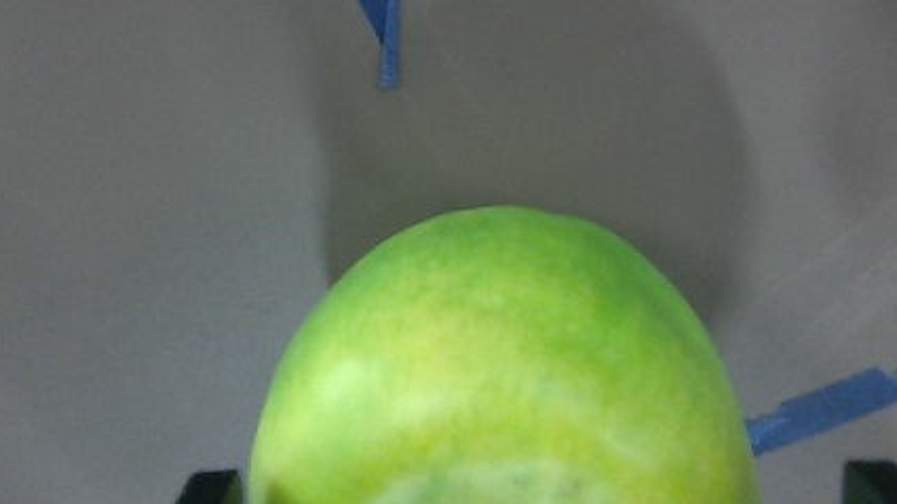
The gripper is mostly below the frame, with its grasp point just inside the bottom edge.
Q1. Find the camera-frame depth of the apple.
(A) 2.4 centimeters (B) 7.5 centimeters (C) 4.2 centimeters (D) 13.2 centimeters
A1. D

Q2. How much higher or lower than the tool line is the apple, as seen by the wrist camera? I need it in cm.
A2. 1.8 centimeters up

